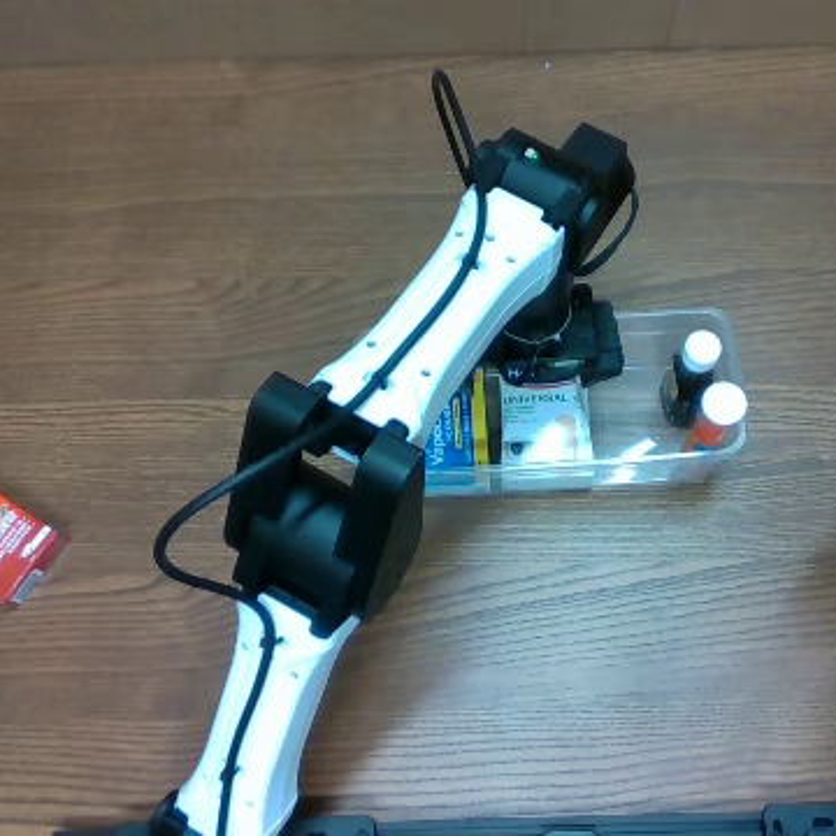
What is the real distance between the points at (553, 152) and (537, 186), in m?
0.032
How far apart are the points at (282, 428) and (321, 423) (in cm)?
3.3
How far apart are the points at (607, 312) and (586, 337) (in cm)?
5.2
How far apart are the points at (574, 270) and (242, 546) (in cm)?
26.9
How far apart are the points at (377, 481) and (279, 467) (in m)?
0.057
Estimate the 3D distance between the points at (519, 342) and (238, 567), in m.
0.281
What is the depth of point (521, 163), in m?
0.632
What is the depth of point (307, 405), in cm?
52.7
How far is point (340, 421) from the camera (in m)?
0.541
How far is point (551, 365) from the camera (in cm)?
79.1
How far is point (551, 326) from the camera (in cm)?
75.4
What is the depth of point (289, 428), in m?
0.523
